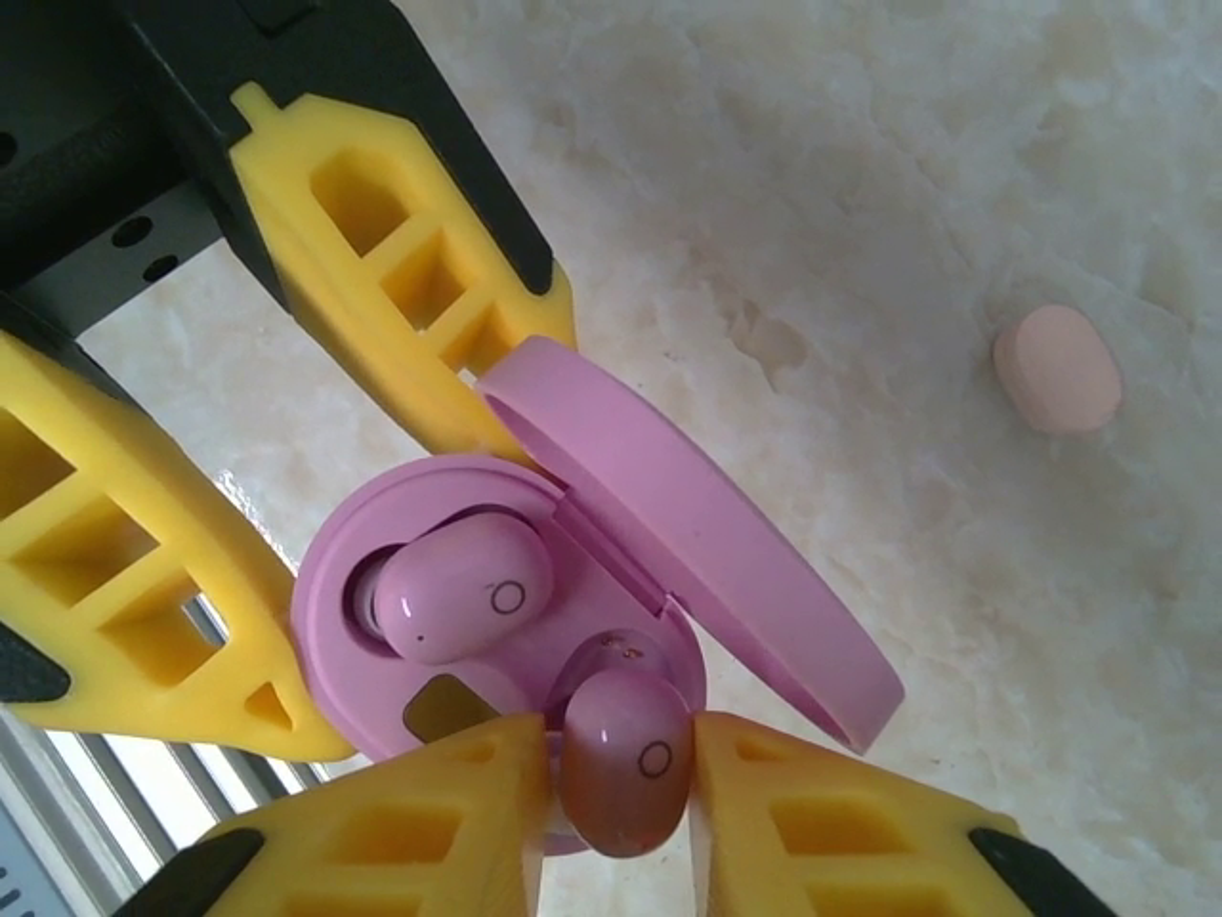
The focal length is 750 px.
**Question:** For a two-finger grasp, how wide is the small rounded pink earbud seen at (455, 591)?
**Answer:** 0.6 inches

**Question:** How far does the small rounded pink earbud seen at (455, 591) extend at its longest?
**Answer:** 0.9 inches

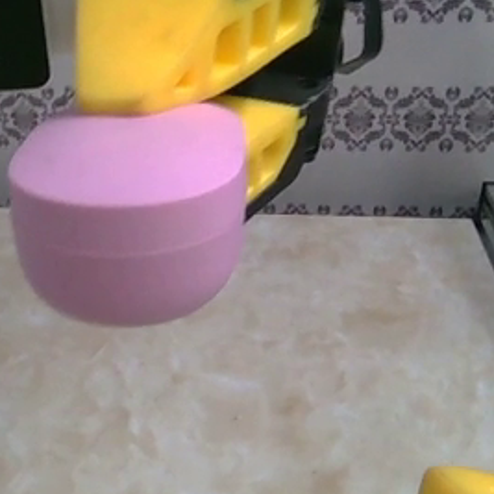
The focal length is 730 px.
**Question:** For a two-finger grasp, how wide is the pink-purple charging case seen at (128, 202)?
a: 0.8 inches
b: 2.6 inches
c: 1.5 inches
**Answer:** c: 1.5 inches

